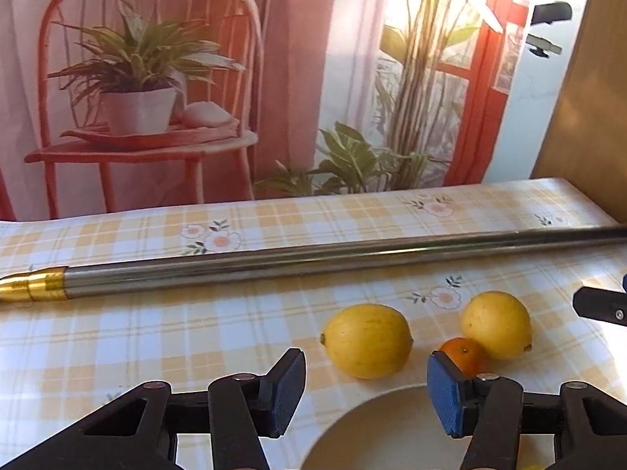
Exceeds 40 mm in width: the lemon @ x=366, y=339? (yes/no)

Yes

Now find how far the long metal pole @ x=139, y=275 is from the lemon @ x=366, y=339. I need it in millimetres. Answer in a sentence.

The long metal pole @ x=139, y=275 lies at a distance from the lemon @ x=366, y=339 of about 203 mm.

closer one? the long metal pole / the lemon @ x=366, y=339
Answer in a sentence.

Looking at the long metal pole and the lemon @ x=366, y=339, what sits nearer the lens is the lemon.

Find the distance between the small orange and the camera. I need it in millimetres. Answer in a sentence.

The distance between the lens and the small orange is 293 mm.

